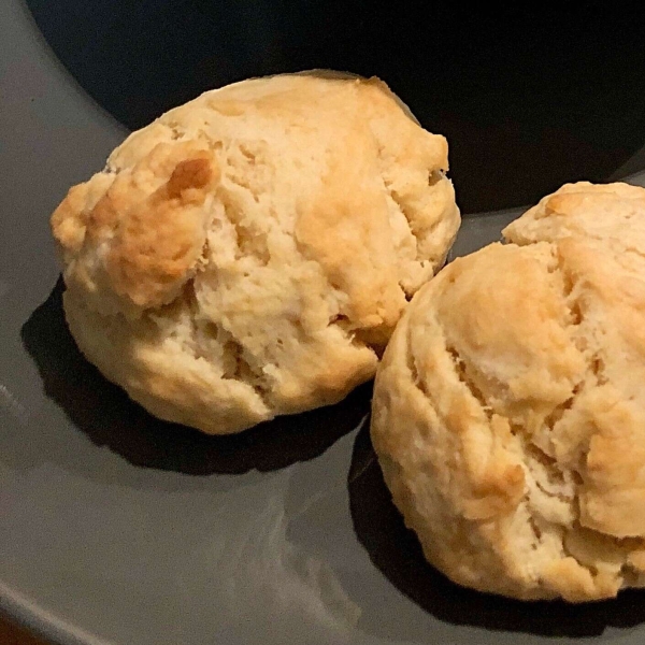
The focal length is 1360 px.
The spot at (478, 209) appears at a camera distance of 26.0 cm.
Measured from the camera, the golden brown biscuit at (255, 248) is 21.9 cm away.
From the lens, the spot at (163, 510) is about 22.7 cm away.
